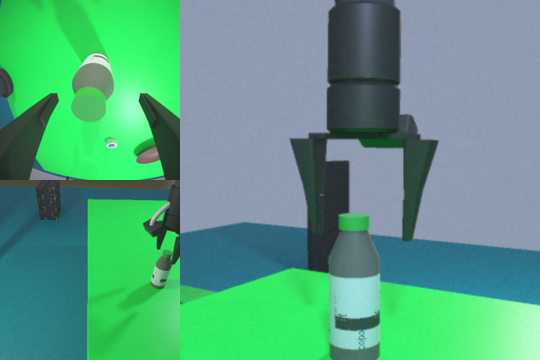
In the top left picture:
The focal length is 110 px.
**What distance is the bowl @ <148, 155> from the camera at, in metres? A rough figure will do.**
0.36 metres

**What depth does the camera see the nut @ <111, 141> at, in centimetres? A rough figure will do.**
31 centimetres

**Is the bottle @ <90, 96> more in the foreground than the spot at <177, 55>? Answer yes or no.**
yes

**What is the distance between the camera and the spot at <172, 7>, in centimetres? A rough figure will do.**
13 centimetres

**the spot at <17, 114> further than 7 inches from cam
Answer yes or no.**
yes

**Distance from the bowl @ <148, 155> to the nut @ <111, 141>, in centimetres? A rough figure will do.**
23 centimetres

